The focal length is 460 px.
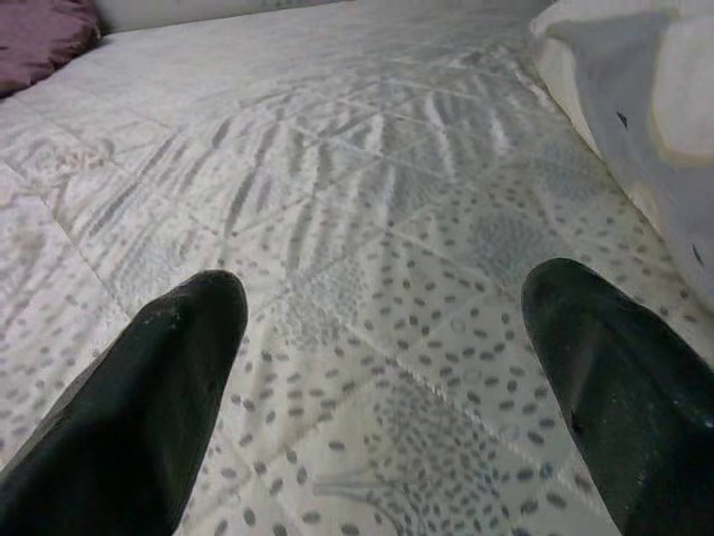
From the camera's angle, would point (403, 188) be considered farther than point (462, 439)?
Yes

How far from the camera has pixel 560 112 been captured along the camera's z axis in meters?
0.525

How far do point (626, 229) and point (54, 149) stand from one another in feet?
2.336

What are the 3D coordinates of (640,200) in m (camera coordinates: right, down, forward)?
(0.221, -0.053, 0.358)

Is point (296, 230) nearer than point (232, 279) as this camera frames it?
No

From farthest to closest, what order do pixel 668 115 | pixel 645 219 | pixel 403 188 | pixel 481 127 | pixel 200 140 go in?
pixel 200 140, pixel 481 127, pixel 403 188, pixel 645 219, pixel 668 115

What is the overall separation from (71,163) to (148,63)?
0.473 m

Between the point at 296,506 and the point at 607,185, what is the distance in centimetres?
36.3

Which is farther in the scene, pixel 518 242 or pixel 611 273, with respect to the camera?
pixel 518 242

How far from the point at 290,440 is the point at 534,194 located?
0.295 m

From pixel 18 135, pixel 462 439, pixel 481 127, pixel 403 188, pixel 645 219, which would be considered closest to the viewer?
pixel 462 439

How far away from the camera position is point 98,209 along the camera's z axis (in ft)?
1.571

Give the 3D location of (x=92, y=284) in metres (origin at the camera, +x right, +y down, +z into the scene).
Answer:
(-0.223, 0.014, 0.377)

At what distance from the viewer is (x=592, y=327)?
0.075 meters

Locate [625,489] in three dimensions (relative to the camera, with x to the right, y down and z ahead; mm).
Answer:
(40, 33, 68)

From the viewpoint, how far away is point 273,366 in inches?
11.15

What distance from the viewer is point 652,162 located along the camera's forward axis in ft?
1.090

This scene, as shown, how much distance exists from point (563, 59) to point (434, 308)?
0.358 meters

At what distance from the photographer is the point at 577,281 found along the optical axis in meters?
0.087

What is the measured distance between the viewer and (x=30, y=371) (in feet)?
1.015

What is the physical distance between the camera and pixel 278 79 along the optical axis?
74.6cm

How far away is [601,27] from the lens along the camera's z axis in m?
0.421

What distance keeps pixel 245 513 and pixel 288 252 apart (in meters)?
0.203
